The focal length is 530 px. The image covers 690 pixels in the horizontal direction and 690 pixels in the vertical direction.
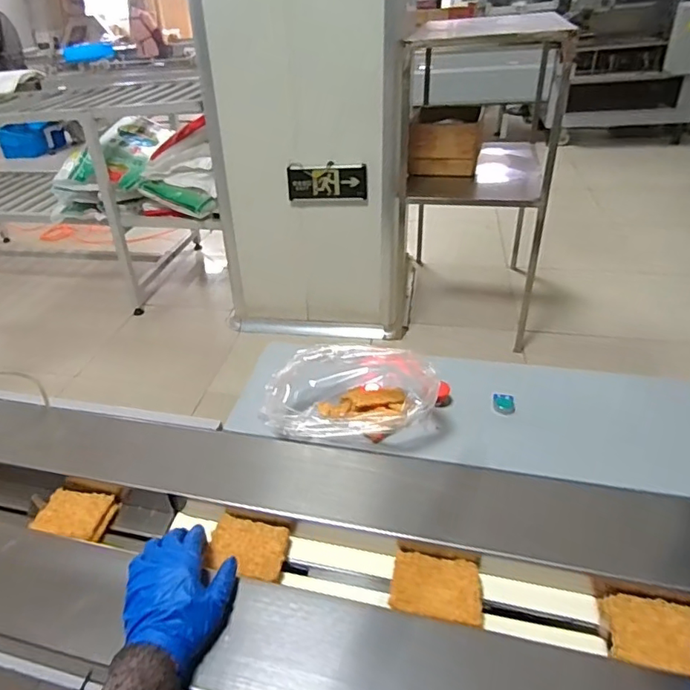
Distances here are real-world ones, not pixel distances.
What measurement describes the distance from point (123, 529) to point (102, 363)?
2.05m

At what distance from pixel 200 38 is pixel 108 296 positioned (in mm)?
1319

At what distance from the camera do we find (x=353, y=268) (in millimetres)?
2238

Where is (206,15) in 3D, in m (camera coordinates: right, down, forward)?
(-0.488, -1.148, 1.713)

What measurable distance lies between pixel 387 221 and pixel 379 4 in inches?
29.54

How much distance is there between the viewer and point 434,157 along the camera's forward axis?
217.9cm

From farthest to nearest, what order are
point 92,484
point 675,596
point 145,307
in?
point 145,307
point 92,484
point 675,596

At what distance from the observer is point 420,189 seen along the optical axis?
226.3cm

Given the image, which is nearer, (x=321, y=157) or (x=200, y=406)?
(x=321, y=157)

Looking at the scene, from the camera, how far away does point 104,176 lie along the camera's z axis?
2176mm

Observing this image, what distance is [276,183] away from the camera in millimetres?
2075

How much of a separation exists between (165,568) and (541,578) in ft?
1.38

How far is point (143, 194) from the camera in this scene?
2.25 metres

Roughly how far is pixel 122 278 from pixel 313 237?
39.42 inches

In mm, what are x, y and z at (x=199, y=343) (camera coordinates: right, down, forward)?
(-821, -14, 2840)

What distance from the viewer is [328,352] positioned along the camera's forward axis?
81.6cm

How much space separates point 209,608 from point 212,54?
1.83 m

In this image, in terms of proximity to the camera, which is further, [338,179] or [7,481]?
[338,179]

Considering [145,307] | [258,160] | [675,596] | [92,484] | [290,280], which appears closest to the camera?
[675,596]

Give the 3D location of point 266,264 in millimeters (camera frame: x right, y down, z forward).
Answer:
(-366, -365, 2303)

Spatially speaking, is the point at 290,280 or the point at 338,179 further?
the point at 290,280

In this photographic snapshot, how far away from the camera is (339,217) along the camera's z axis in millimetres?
2128

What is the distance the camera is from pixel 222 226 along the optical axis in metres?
2.22
